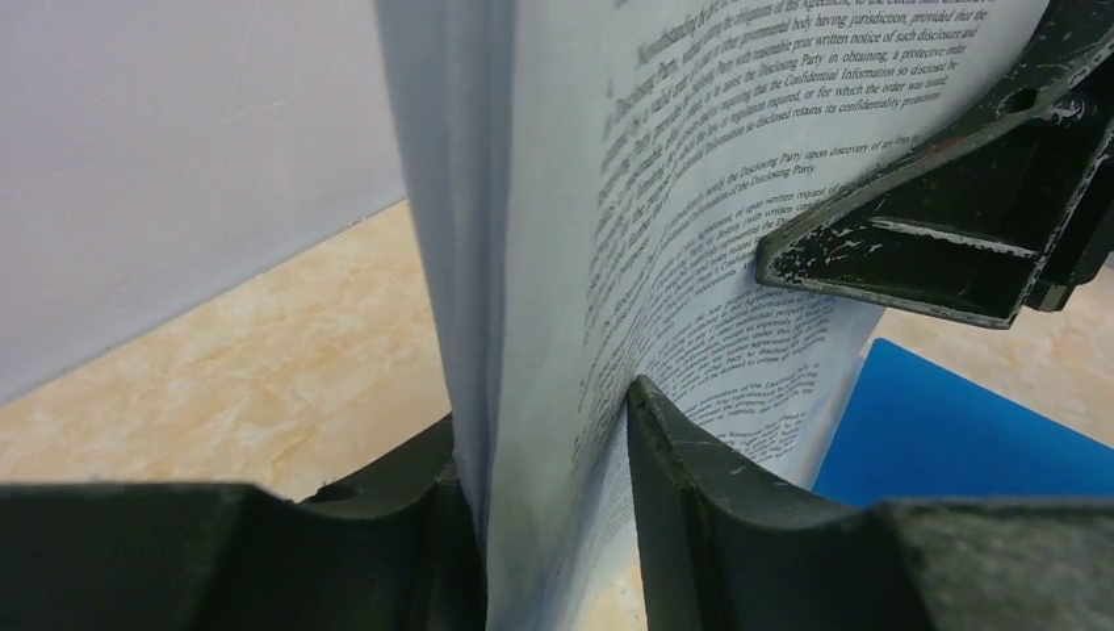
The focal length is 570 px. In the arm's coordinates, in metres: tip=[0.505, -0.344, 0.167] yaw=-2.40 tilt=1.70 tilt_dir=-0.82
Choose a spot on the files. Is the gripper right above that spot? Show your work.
Files: at (565, 263)
Going straight down, the gripper lands at: (540, 601)
Error right in the picture ≈ -0.005 m (as if seen from straight overhead; perspective puts the point's pixel right of the landing spot)
Error up in the picture ≈ -0.028 m (as if seen from straight overhead; perspective puts the point's pixel above the landing spot)
Picture right, in the arm's axes = (cos(yaw), sin(yaw)) = (cos(-2.40), sin(-2.40)) = (-0.737, -0.675)
Picture up, in the arm's axes = (-sin(yaw), cos(yaw)) = (0.675, -0.737)
Move = error right * picture right + error up * picture up = -0.005 * (-0.737, -0.675) + (-0.028) * (0.675, -0.737) = (-0.015, 0.024) m
Goal = tip + move = (0.505, -0.344) + (-0.015, 0.024) = (0.490, -0.320) m
Length of the move = sqrt((-0.015)^2 + 0.024^2) = 0.028 m
Lined up (within 0.02 m)? 0.028 >= 0.02, so no
